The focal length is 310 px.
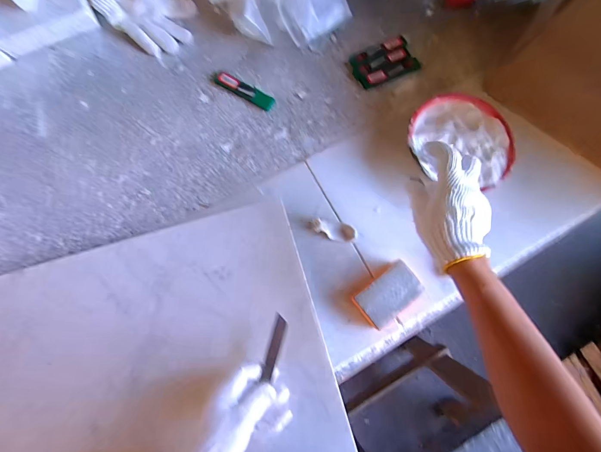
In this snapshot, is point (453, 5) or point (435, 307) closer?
point (435, 307)

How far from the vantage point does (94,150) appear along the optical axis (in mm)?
513

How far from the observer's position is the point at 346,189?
523 millimetres

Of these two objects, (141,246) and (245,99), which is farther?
(245,99)

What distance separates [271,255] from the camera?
457 millimetres

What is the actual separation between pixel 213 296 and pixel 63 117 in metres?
0.404

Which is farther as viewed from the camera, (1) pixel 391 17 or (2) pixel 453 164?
(1) pixel 391 17

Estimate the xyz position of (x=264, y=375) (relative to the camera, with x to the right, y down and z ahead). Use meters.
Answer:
(-0.045, 0.187, 0.393)

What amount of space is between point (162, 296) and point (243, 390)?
0.174m

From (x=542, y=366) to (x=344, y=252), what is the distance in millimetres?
271

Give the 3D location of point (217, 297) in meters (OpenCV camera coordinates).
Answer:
(-0.120, 0.102, 0.449)

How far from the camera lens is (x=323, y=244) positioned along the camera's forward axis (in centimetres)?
49.5

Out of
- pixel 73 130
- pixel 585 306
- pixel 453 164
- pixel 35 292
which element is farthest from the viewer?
pixel 585 306

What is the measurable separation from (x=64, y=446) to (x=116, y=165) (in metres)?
0.398

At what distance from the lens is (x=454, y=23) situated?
602mm

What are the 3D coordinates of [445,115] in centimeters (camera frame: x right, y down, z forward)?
(23.4, -17.8, 50.4)

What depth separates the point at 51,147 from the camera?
516mm

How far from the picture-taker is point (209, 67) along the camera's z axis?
1.869 feet

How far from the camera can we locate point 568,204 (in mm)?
526

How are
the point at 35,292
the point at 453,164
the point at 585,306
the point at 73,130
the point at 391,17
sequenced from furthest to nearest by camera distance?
1. the point at 585,306
2. the point at 391,17
3. the point at 73,130
4. the point at 35,292
5. the point at 453,164

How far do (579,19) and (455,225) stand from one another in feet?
1.399

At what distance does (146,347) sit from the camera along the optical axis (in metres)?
0.426

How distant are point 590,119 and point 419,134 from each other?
289 mm
